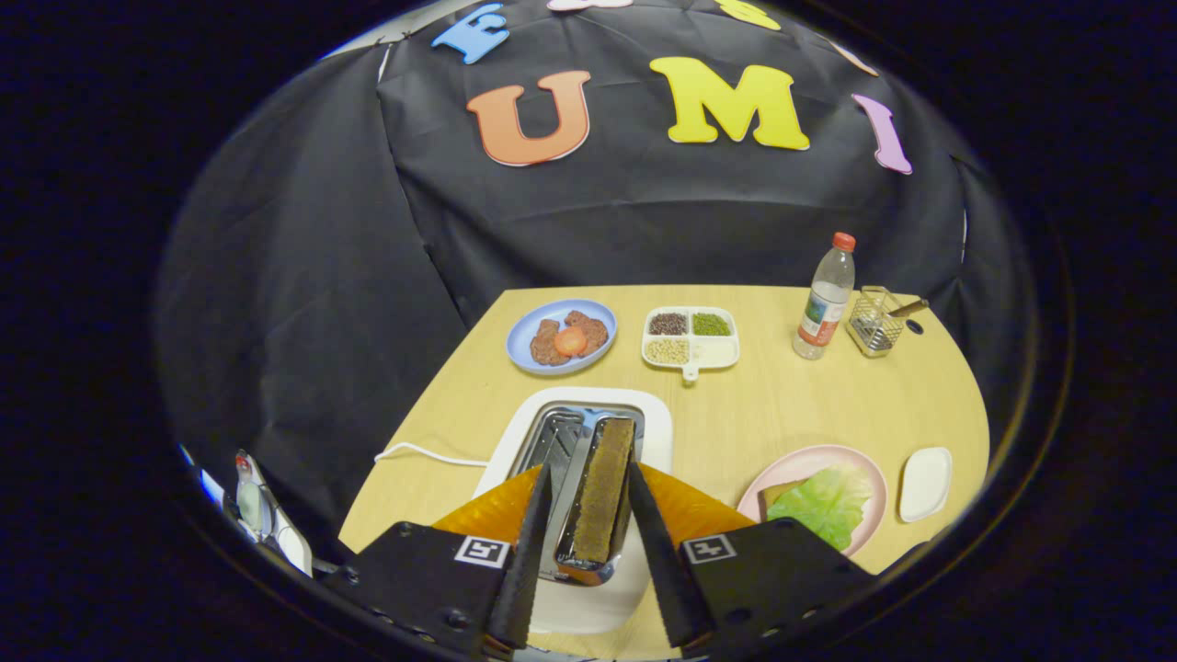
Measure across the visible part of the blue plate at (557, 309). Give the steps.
Real size ≈ 20.8 cm
Opposite edges: (508, 355), (615, 319)
Size in pixels = √((615 − 508)² + (355 − 319)²) = 113 px
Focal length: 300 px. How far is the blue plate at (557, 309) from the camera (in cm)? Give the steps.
Depth = focal length × real size / size in pixels = 300 × 20.8 / 113 = 55.2 cm
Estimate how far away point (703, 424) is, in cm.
36.0
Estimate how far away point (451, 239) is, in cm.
72.9
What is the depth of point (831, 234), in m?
0.57
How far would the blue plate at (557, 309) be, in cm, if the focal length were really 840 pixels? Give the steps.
Depth = focal length × real size / size in pixels = 840 × 20.8 / 113 = 154.6 cm
